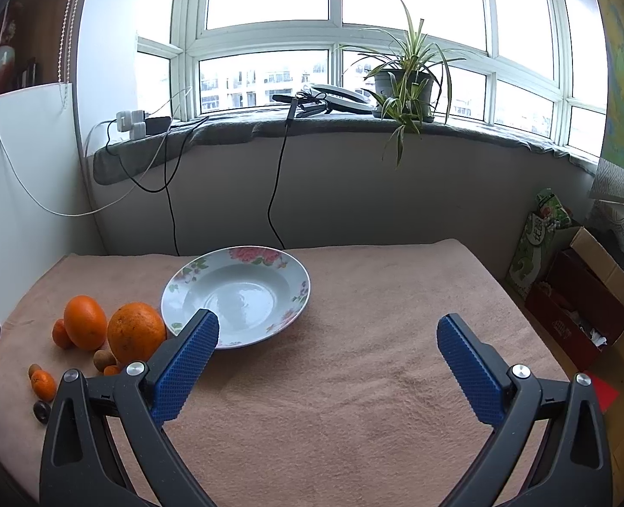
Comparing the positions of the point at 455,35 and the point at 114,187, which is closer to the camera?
the point at 114,187

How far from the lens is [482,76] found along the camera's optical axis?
100.9 centimetres

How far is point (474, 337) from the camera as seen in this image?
0.269 feet

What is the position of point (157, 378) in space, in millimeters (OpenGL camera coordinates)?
(-48, -39, -65)

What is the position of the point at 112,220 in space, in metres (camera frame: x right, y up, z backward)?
(-0.508, 0.073, -0.528)

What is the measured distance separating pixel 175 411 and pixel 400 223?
1.869ft

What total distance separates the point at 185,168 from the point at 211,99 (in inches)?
35.14

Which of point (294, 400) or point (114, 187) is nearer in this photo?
point (294, 400)

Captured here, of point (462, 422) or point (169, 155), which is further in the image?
point (169, 155)

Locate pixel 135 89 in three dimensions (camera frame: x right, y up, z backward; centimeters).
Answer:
(-59.7, 52.5, -60.0)

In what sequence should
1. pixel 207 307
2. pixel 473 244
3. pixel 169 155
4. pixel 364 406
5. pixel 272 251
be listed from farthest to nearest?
1. pixel 473 244
2. pixel 169 155
3. pixel 272 251
4. pixel 207 307
5. pixel 364 406

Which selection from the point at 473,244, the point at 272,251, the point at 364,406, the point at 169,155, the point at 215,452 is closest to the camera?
the point at 215,452

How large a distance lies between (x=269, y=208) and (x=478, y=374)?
497mm

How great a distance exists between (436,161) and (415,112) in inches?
5.91

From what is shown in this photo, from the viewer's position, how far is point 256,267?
0.36 metres

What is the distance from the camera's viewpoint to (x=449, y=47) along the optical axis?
3.031 ft

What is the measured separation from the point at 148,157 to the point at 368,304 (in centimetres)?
51.0

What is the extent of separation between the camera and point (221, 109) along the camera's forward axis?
112.9cm

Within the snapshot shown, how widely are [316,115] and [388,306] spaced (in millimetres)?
439

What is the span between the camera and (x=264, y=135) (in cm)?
45.6

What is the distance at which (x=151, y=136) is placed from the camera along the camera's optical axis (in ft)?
1.55

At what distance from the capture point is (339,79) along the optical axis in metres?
1.05

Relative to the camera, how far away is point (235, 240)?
21.99 inches
